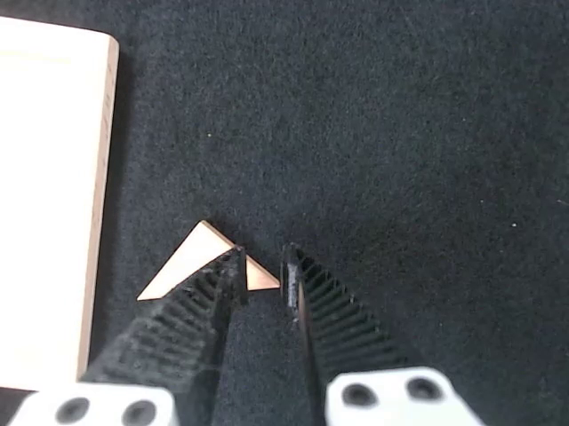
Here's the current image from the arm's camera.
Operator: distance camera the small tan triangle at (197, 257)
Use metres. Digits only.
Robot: 0.140
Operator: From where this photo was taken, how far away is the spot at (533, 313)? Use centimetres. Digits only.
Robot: 15.7
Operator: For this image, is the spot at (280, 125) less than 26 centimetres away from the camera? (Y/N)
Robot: Y
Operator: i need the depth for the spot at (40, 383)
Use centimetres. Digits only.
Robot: 14.2
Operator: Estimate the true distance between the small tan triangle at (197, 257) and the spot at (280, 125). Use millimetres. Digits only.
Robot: 56
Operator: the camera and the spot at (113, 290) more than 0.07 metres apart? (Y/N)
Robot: Y
